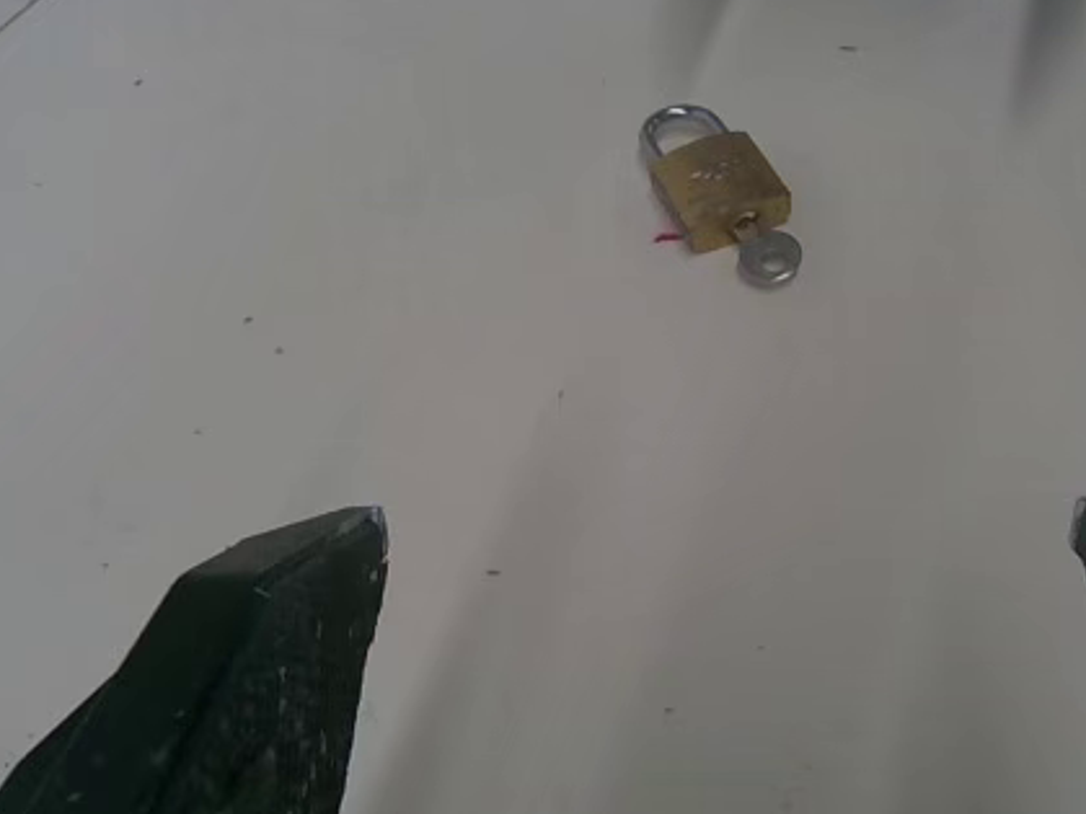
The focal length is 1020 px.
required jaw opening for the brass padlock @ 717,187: 2.2 cm
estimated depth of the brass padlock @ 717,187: 20.8 cm
